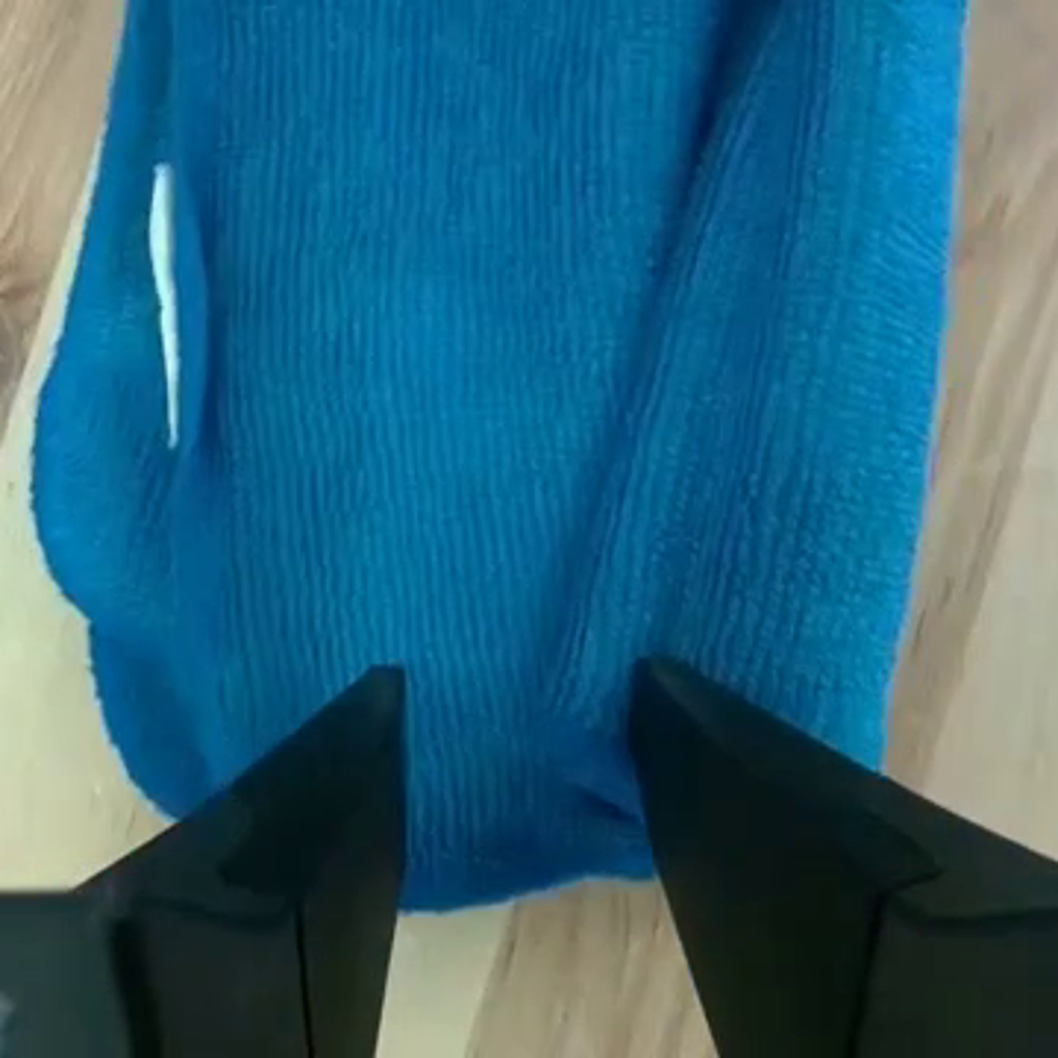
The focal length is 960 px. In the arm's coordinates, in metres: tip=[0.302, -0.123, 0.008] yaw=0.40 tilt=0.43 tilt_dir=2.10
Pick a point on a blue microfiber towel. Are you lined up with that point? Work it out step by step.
Blue microfiber towel: pixel (486, 436)
Spot straight below the gripper: (512, 700)
Gap right in the image ≈ -0.003 m
Gap up in the image ≈ 0.032 m
Image right, in the arm's axes = (cos(yaw), sin(yaw)) = (cos(0.40), sin(0.40)) = (0.921, 0.389)
Image up, in the arm's axes = (-sin(yaw), cos(yaw)) = (-0.389, 0.921)
Move = gap right × image right + gap up × image up = -0.003 × (0.921, 0.389) + 0.032 × (-0.389, 0.921) = (-0.015, 0.028) m
New position = tip + move = (0.302, -0.123) + (-0.015, 0.028) = (0.287, -0.095) m
Length of the move = √((-0.015)² + 0.028²) = 0.032 m
Lined up (within 0.02 m)? 0.032 ≥ 0.02, so no
